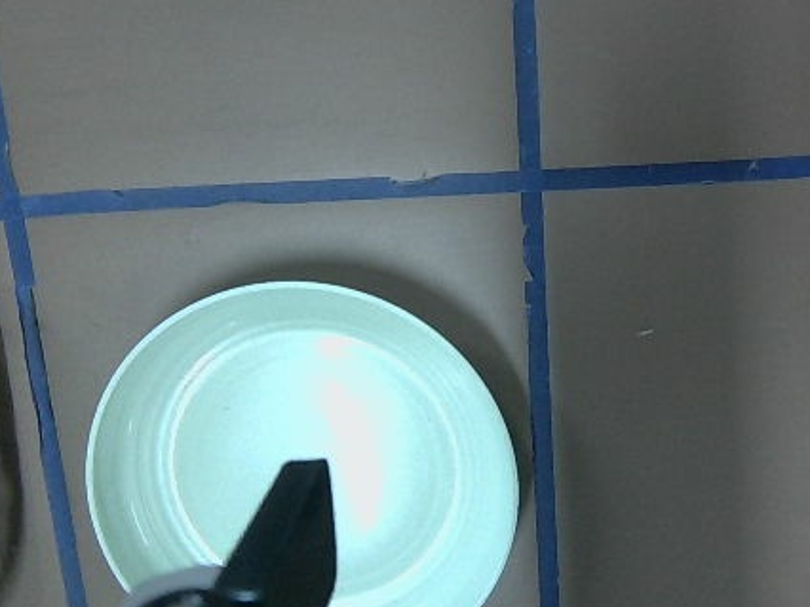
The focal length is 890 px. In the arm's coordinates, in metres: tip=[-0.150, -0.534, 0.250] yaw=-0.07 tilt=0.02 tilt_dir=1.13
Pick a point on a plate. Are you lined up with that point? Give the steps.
Plate: at (267, 373)
Where the gripper would land: (567, 248)
Error right in the picture ≈ -0.140 m
Error up in the picture ≈ -0.056 m
Picture right, in the arm's axes = (cos(yaw), sin(yaw)) = (cos(-0.07), sin(-0.07)) = (0.998, -0.070)
Picture up, in the arm's axes = (-sin(yaw), cos(yaw)) = (0.070, 0.998)
Move = error right · picture right + error up · picture up = -0.140 · (0.998, -0.070) + (-0.056) · (0.070, 0.998) = (-0.144, -0.046) m
Goal = tip + move = (-0.150, -0.534) + (-0.144, -0.046) = (-0.294, -0.580) m
Distance to move = √((-0.144)² + (-0.046)²) = 0.151 m
Lined up (within 0.02 m)? 0.151 ≥ 0.02, so no
